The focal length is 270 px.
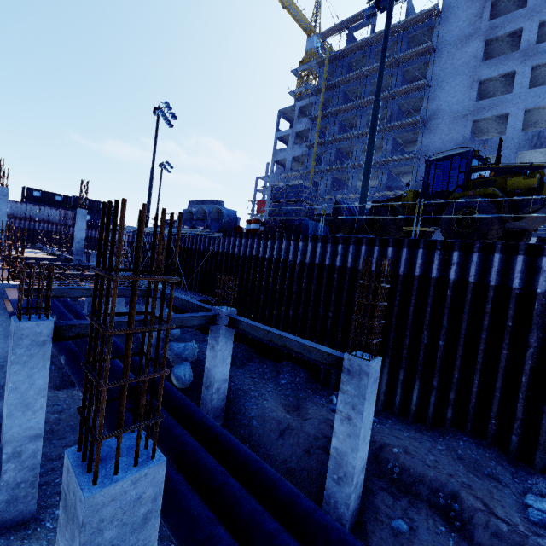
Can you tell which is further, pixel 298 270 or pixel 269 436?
pixel 298 270

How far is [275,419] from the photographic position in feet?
30.2

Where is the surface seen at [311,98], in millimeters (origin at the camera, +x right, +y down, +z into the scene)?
(6007, -27000, 42250)

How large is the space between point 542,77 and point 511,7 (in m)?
8.69

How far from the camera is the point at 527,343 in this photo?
7305mm

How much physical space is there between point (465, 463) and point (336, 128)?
41115mm

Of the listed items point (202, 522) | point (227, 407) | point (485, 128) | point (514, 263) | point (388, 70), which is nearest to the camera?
point (202, 522)

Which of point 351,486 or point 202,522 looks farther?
point 351,486

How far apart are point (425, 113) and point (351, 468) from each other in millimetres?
37514

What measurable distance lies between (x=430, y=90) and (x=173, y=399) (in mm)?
39561

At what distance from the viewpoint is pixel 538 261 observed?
7.29 m

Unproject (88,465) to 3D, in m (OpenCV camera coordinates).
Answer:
(-1.43, 1.49, 2.12)

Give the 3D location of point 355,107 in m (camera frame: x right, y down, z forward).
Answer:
(11.04, -22.13, 36.59)

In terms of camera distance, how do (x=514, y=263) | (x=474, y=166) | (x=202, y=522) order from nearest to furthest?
(x=202, y=522), (x=514, y=263), (x=474, y=166)

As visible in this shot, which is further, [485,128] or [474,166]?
[485,128]

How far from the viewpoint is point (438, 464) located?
712 centimetres

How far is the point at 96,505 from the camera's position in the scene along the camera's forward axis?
1992 millimetres

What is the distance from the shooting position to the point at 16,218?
37438mm

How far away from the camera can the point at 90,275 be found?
580 inches

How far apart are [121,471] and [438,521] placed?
7237 mm

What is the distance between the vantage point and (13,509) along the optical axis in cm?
562

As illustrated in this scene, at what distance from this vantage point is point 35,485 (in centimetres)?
584

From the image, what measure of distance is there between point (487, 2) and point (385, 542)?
146 ft
